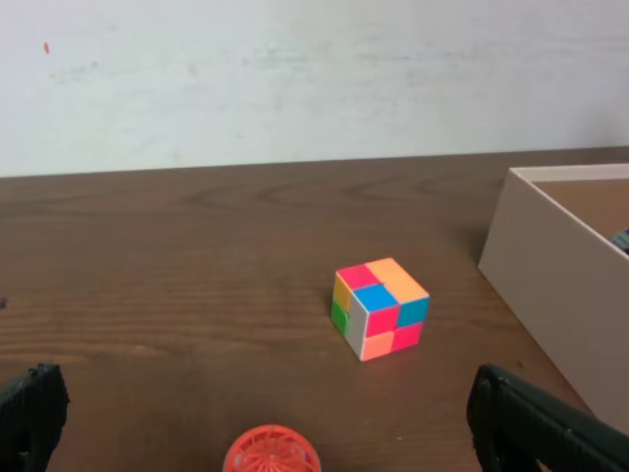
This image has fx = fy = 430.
Sideways bump of the multicoloured cube @ 380,300 with the gripper: trailing edge is right or left, camera view?
Answer: left
If I poke the left side of the orange round toy @ 270,450, as seen in the image, does it move closer to the multicoloured cube @ 380,300?
Answer: yes
